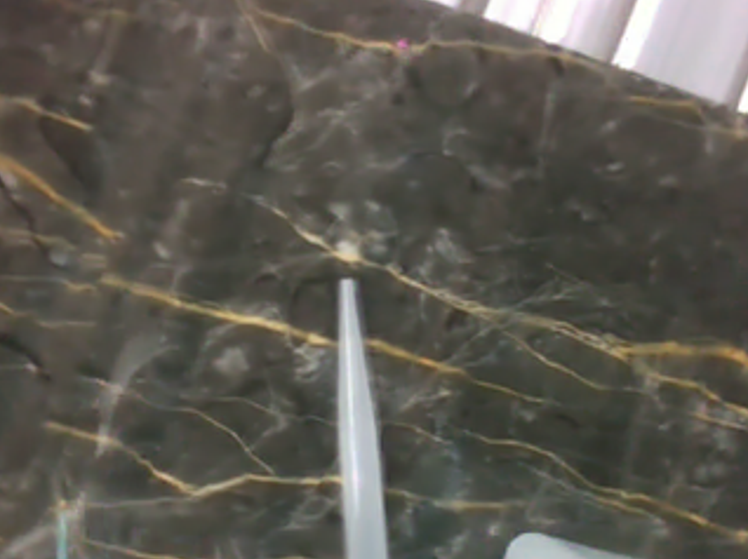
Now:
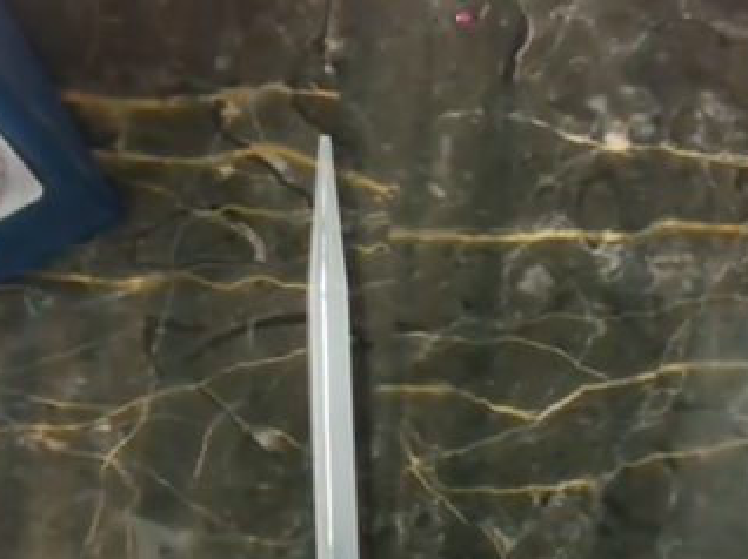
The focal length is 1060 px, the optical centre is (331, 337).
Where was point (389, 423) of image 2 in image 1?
[45, 461]
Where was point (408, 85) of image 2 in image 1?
[159, 139]
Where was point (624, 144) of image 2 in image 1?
[354, 256]
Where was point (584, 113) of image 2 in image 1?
[324, 216]
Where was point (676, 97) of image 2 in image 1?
[415, 226]
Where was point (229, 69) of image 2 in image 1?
out of view
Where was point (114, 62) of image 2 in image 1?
out of view
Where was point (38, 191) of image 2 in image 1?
out of view
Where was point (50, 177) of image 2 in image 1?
out of view
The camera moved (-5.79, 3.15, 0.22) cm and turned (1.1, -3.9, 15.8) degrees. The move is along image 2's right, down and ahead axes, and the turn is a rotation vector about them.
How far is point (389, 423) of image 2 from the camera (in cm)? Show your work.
In image 1: (45, 461)
Lens distortion: small
Corrected for the turn = (45, 461) rotated by (-1.1, 3.9, -15.8) degrees = (166, 542)
Parallax in x = 166 - 389 = -223 px
Pixels from centre = 166 - 331 = -165 px
Depth = (focal length * move right - pixels from centre * move ahead) / parallax = (1060 * (-5.79) - (-165) * 0.22) / (-223) = (-6137.4 - (-36.3)) / (-223) = -6101.1 / (-223) = 27.4 cm
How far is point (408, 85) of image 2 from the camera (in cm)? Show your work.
In image 1: (159, 139)
Lens distortion: small
Corrected for the turn = (159, 139) rotated by (-1.1, 3.9, -15.8) degrees = (188, 205)
Parallax in x = 188 - 408 = -220 px
Pixels from centre = 188 - 331 = -143 px
Depth = (focal length * move right - pixels from centre * move ahead) / parallax = (1060 * (-5.79) - (-143) * 0.22) / (-220) = (-6137.4 - (-31.46)) / (-220) = -6105.94 / (-220) = 27.8 cm
